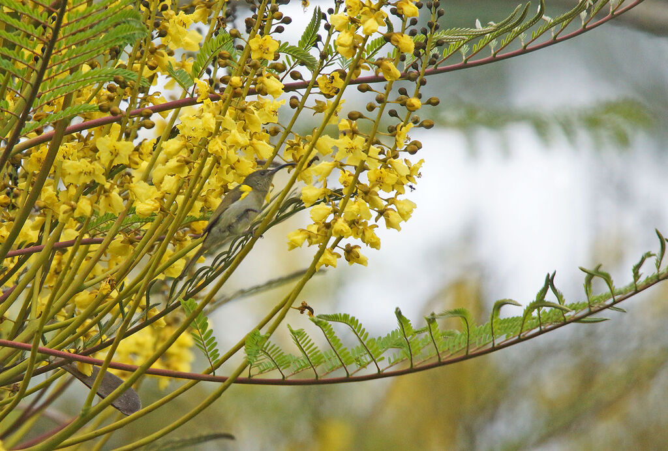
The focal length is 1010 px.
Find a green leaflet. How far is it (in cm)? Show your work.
Location: (202, 333)
Endpoints: (188, 299), (215, 373)
Size in pixels = √((215 - 188)² + (373 - 299)²) = 79 px
Physical size ≈ 4.5 cm
Distance from the camera = focal length × physical size / size in pixels = 1010 × 4.5 / 79 = 57.5 cm
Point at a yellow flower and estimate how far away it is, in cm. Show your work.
Location: (113, 148)
Endpoints: (107, 134), (120, 164)
Size in pixels = √((120 - 107)² + (164 - 134)²) = 33 px
Physical size ≈ 1.7 cm
Distance from the camera = focal length × physical size / size in pixels = 1010 × 1.7 / 33 = 52.0 cm
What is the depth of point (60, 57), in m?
0.52
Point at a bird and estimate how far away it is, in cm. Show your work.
Location: (235, 213)
Endpoints: (178, 278), (286, 163)
Size in pixels = √((286 - 178)² + (278 - 163)²) = 158 px
Physical size ≈ 9.8 cm
Distance from the camera = focal length × physical size / size in pixels = 1010 × 9.8 / 158 = 62.6 cm
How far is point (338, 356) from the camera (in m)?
0.57
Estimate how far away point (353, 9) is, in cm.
52.0
